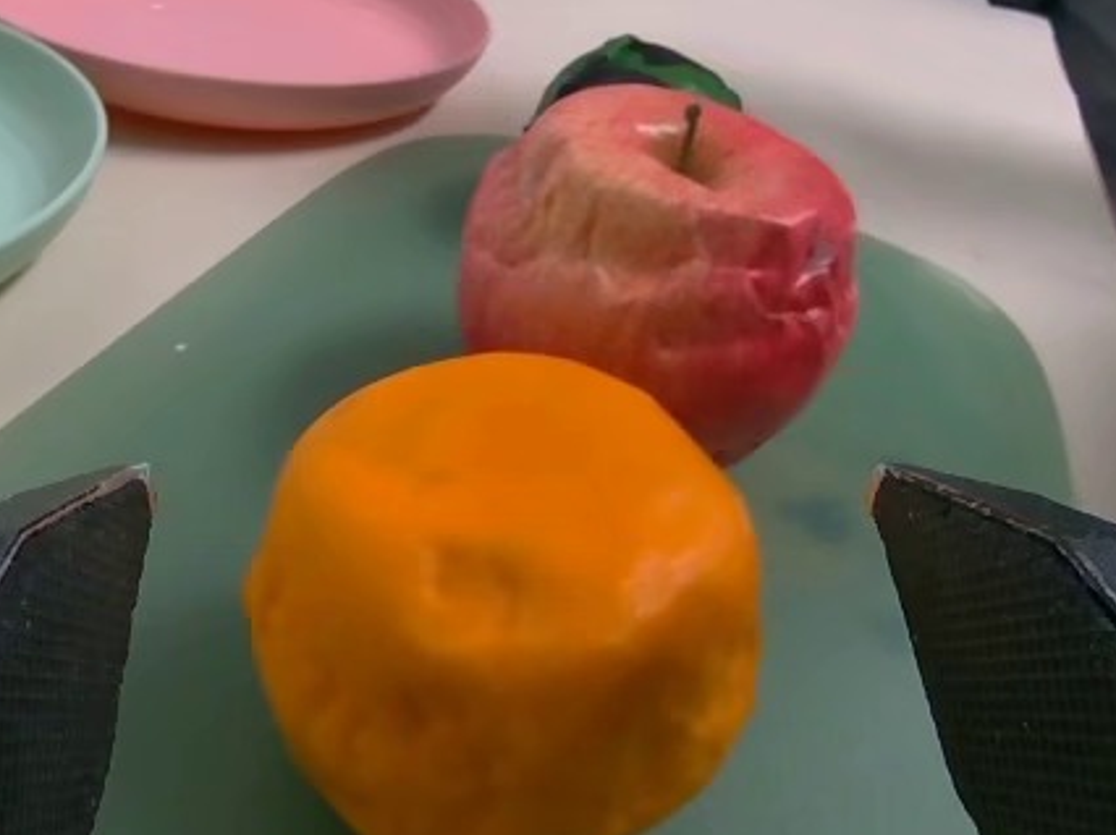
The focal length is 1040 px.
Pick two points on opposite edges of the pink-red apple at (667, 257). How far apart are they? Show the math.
True span ≈ 7.5 cm
Opposite edges: (486, 176), (847, 339)
Apparent span = √((847 - 486)² + (339 - 176)²) = 396 px
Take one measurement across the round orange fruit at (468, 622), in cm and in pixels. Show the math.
True span ≈ 6.3 cm
Opposite edges: (263, 674), (756, 550)
Apparent span = √((756 - 263)² + (674 - 550)²) = 508 px
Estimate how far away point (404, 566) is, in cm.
11.7
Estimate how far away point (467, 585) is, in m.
0.115
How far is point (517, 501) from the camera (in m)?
0.122
